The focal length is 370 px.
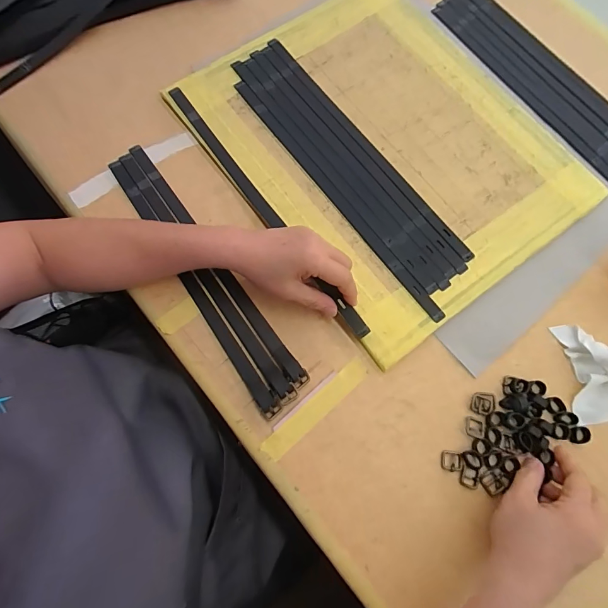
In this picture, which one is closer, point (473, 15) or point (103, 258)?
point (103, 258)

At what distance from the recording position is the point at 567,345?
17.28 inches

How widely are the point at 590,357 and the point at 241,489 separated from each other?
44.9cm

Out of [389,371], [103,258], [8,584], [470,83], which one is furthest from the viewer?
[470,83]

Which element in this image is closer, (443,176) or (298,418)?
(298,418)

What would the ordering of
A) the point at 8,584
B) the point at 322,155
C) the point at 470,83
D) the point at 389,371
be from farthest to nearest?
the point at 470,83
the point at 322,155
the point at 389,371
the point at 8,584

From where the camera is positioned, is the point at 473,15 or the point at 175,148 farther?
the point at 473,15

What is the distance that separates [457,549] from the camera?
367 mm

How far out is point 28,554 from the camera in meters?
0.207

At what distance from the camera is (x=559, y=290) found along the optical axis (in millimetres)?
457

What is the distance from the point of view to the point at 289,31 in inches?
20.49

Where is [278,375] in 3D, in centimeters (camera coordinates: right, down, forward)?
(-2.7, 7.6, 39.3)

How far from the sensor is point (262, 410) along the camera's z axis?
1.290ft

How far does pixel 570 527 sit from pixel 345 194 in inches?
15.65

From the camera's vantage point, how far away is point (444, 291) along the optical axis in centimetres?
44.1

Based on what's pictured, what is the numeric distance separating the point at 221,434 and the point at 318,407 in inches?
5.97

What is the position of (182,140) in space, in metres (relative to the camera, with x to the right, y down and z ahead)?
(-0.155, -0.209, 0.476)

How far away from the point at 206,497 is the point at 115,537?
8.10 inches

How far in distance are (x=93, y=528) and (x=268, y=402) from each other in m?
0.180

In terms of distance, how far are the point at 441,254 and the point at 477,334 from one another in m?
0.104

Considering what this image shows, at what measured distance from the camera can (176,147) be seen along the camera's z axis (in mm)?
475

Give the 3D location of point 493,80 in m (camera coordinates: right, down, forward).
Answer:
(0.273, -0.323, 0.537)

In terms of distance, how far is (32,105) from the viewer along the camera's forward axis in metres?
0.480
